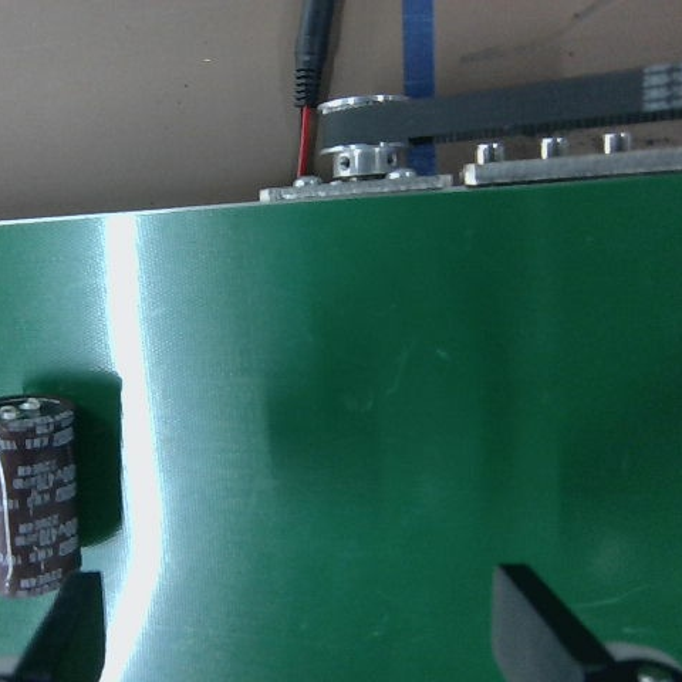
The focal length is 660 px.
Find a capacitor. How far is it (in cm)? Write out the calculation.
Pixel: (19, 453)
Opposite edges: (17, 397), (25, 596)
Span in the image = √((25 - 17)² + (596 - 397)²) = 199 px
Real span ≈ 5.8 cm
Distance from the camera = focal length × real span / span in the image = 660 × 5.8 / 199 = 19.2 cm
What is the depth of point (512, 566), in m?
0.143
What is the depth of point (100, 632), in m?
0.141
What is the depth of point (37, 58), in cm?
25.5
